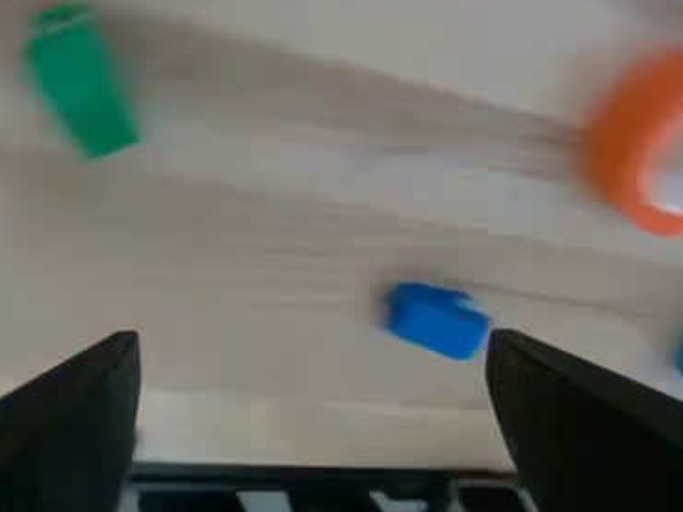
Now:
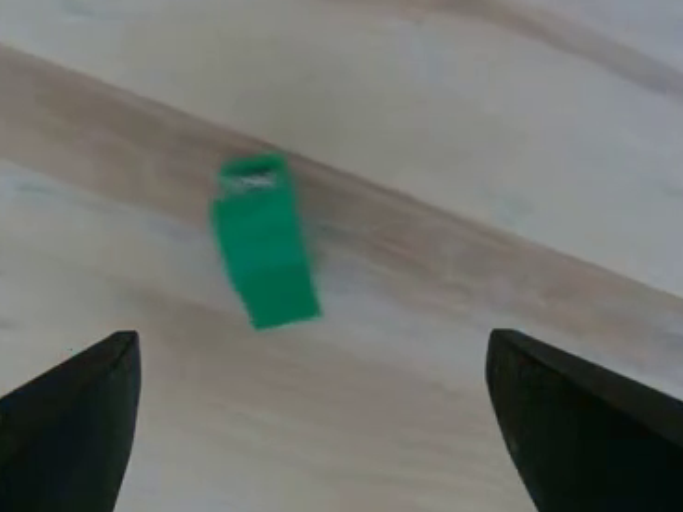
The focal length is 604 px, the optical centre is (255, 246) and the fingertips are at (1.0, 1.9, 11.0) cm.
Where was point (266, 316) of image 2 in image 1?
[94, 145]
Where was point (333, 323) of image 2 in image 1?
[155, 147]
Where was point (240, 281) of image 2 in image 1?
[64, 111]
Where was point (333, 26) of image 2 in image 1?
out of view
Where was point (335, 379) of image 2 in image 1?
[167, 199]
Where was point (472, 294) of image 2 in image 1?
[273, 108]
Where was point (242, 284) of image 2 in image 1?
[67, 115]
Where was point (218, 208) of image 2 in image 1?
[31, 50]
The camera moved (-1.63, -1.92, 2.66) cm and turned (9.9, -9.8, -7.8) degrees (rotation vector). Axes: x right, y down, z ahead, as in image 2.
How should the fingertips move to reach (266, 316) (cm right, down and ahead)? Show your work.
Match in image 1: (94, 145)
Lens distortion: small
Without the rotation = (94, 145) rotated by (-9.9, 9.8, 7.8) degrees = (210, 239)
Disparity in y = 239 - 316 = -77 px
Pixels from centre = 239 - 246 = -7 px
Depth = (focal length * move down - pixels from centre * move ahead) / disparity = (604 * (-1.92) - (-7) * 2.66) / (-77) = (-1159.68 - (-18.62)) / (-77) = -1141.06 / (-77) = 14.8 cm
Right of the camera = (x - centre x) * depth / focal length = (266 - 255) * 14.8 / 604 = 0.3 cm
Down from the camera = (y - centre y) * depth / focal length = (316 - 246) * 14.8 / 604 = 1.7 cm
Offset = (right, down, depth) - fingertips = (0.3, 1.7, 14.8) - (1.0, 1.9, 11.0) = (-0.7, -0.2, 3.8) cm
Between the fingers? no
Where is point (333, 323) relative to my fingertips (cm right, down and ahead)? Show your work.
Match in image 1: (155, 147)
Lens distortion: small
Without the rotation = (155, 147) rotated by (-9.9, 9.8, 7.8) degrees = (267, 247)
Disparity in y = 247 - 323 = -76 px
Pixels from centre = 247 - 246 = 1 px
Depth = (focal length * move down - pixels from centre * move ahead) / disparity = (604 * (-1.92) - 1 * 2.66) / (-76) = (-1159.68 - 2.66) / (-76) = -1162.34 / (-76) = 15.3 cm
Right of the camera = (x - centre x) * depth / focal length = (333 - 255) * 15.3 / 604 = 2.0 cm
Down from the camera = (y - centre y) * depth / focal length = (323 - 246) * 15.3 / 604 = 2.0 cm
Offset = (right, down, depth) - fingertips = (2.0, 2.0, 15.3) - (1.0, 1.9, 11.0) = (1.0, 0.1, 4.3) cm
Between the fingers? no
